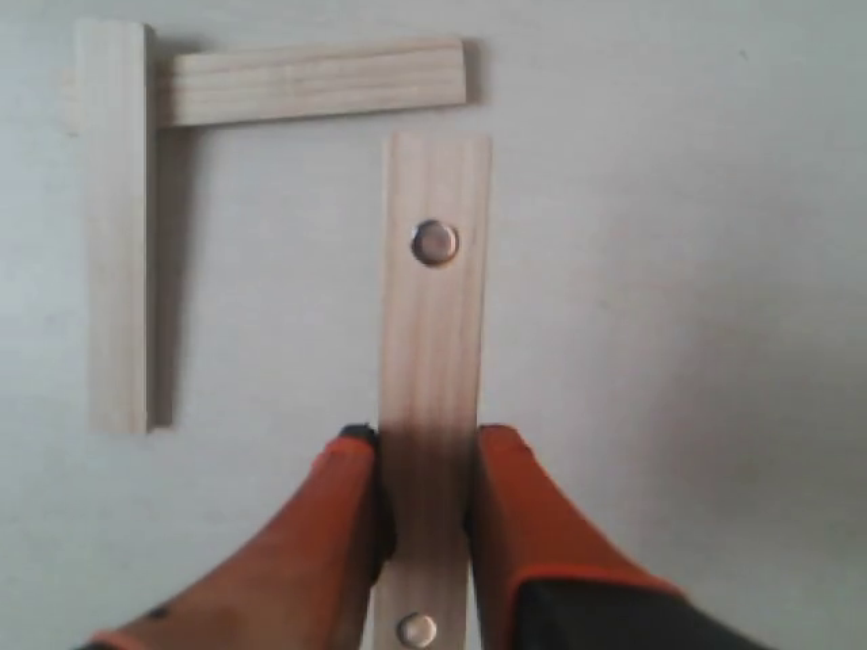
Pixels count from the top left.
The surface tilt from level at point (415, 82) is 12 deg.
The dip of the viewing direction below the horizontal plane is 83 deg.
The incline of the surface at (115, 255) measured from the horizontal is 51 deg.
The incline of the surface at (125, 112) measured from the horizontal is 6 deg.
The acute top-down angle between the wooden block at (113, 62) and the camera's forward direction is 1 deg.
